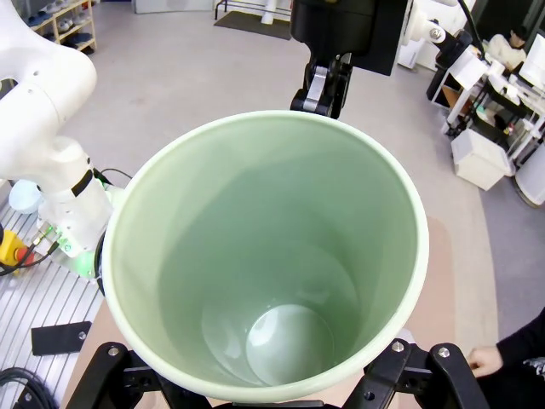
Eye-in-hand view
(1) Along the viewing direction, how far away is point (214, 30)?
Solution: 2.86 meters
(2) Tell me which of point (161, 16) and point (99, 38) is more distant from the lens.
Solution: point (161, 16)
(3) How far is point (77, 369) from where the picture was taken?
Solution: 0.34 meters
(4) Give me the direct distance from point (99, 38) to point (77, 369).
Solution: 3.46 meters
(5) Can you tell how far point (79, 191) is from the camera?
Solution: 0.48 meters
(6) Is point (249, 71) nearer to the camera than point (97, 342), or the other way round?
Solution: point (97, 342)
